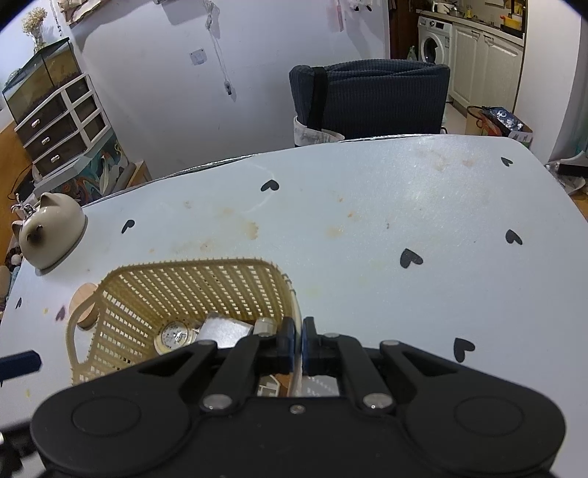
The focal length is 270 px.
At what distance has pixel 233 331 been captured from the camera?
0.215 m

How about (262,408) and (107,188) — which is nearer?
(262,408)

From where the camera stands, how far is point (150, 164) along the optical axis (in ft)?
3.472

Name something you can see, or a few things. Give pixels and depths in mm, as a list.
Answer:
- dark chair (368, 99): 513 mm
- table (404, 220): 319 mm

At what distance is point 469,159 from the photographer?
1.235 ft

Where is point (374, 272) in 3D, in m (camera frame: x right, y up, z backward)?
(0.080, -0.018, -0.285)

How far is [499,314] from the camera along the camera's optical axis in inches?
8.97

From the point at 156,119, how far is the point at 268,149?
19.42 inches

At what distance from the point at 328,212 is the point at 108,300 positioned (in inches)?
10.78

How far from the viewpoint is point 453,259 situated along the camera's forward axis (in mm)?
277

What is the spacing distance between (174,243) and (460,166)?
1.485 ft

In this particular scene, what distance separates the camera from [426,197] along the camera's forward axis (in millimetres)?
338

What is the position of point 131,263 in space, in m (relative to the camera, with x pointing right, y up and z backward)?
(-0.248, -0.012, -0.348)

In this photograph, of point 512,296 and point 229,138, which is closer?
point 512,296

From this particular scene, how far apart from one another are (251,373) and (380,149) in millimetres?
425

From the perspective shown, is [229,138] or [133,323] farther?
[229,138]

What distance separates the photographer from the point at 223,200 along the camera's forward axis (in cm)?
39.3

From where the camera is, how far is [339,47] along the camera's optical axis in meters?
0.746
